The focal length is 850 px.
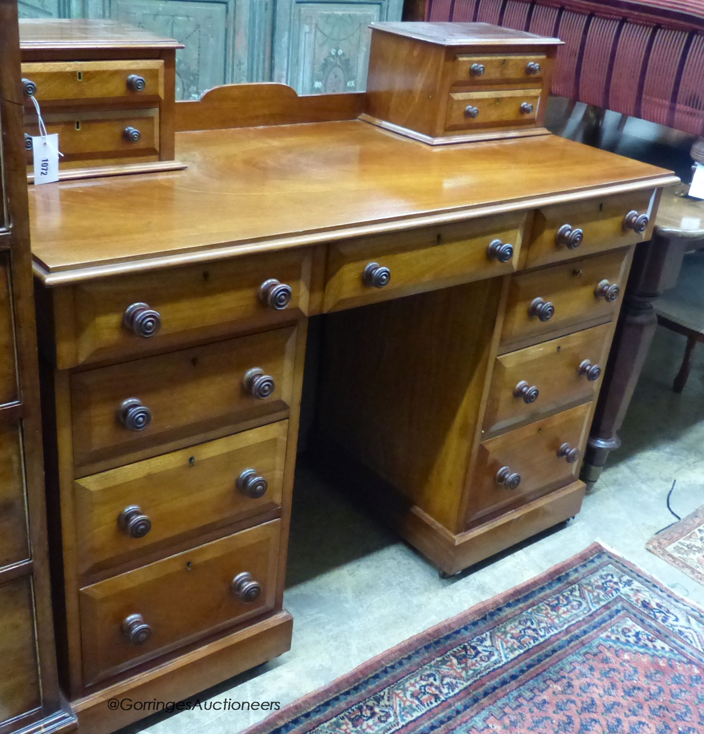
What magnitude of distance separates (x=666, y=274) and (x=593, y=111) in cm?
73

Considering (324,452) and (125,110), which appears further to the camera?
(324,452)

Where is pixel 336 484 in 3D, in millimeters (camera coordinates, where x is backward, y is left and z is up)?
(-2170, 41, -300)

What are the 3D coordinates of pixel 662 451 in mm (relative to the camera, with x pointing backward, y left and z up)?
(-2492, -912, -247)

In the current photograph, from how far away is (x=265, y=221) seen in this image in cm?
123

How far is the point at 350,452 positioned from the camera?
2.09m

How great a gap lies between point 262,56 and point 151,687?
170 centimetres

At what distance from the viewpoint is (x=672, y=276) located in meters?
1.97

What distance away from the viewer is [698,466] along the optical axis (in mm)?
2439

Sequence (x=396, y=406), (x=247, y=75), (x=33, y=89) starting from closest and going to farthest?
(x=33, y=89) < (x=396, y=406) < (x=247, y=75)

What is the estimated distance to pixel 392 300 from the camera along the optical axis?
6.21 ft

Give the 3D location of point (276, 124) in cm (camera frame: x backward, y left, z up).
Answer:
(-175, 16, 50)

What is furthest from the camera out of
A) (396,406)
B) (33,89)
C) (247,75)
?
(247,75)

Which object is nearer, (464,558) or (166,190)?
(166,190)

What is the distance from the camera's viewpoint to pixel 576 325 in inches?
71.6

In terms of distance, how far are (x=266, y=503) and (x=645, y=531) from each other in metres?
1.13

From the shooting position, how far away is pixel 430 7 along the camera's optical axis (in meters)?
2.54

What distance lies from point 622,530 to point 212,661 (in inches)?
44.4

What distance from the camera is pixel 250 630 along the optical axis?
1526 millimetres

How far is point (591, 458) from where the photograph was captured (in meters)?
2.17

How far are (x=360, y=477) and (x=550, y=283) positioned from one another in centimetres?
69

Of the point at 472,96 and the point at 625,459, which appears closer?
the point at 472,96

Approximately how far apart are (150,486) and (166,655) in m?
0.35
